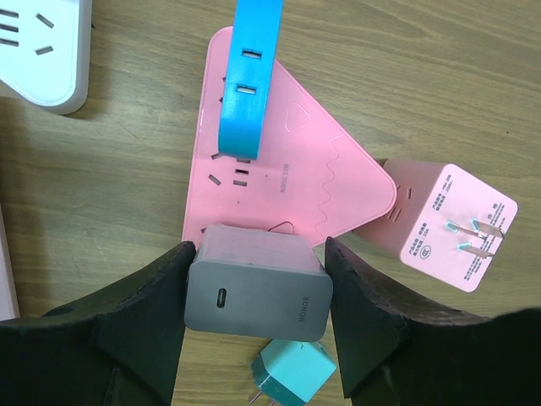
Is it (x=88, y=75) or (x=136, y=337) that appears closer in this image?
(x=136, y=337)

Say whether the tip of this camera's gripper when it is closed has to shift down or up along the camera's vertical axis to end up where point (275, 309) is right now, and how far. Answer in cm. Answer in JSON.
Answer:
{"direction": "down", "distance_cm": 1.9}

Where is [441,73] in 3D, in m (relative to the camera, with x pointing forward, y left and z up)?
(0.232, -0.119, 0.093)

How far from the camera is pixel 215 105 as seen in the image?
0.18m

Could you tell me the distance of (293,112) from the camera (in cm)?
17.5

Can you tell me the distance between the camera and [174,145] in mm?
208

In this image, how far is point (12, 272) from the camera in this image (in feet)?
0.66

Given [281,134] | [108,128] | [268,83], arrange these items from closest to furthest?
[268,83], [281,134], [108,128]

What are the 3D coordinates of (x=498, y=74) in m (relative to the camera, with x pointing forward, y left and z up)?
(0.240, -0.164, 0.095)

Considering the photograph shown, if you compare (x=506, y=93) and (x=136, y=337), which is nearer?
(x=136, y=337)

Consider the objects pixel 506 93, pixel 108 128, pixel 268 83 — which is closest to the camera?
pixel 268 83

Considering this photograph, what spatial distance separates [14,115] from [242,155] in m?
0.15

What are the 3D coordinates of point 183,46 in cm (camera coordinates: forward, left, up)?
(19.9, 5.3, 9.6)

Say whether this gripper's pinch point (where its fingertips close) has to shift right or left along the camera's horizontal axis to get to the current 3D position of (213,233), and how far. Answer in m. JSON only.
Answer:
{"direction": "left", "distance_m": 0.022}

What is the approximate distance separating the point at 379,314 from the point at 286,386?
0.17 metres

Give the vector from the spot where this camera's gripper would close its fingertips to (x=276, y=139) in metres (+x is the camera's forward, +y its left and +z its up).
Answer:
(0.027, -0.008, 0.054)

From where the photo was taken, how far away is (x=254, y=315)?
0.12m

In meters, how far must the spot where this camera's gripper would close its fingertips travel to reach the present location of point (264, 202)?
0.04

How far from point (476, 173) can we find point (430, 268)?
10.9cm

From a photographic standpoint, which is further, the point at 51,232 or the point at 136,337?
the point at 51,232

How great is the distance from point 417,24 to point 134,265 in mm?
246

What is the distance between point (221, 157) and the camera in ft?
0.59

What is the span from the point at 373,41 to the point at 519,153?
0.14 meters

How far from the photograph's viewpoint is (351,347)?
0.345 feet

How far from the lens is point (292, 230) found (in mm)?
187

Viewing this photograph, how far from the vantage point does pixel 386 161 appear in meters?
0.23

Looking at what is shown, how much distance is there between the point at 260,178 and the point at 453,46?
170mm
